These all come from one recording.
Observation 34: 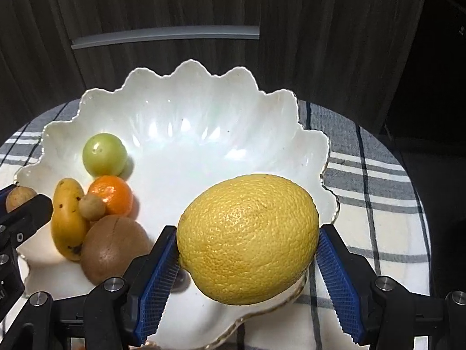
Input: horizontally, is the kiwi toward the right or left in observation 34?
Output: Left.
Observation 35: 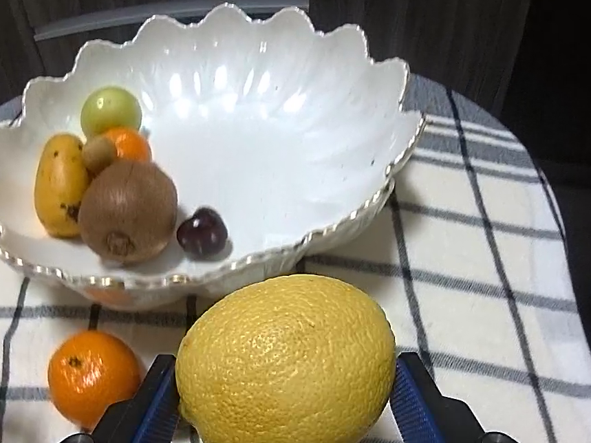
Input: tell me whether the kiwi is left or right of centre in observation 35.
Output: Left.
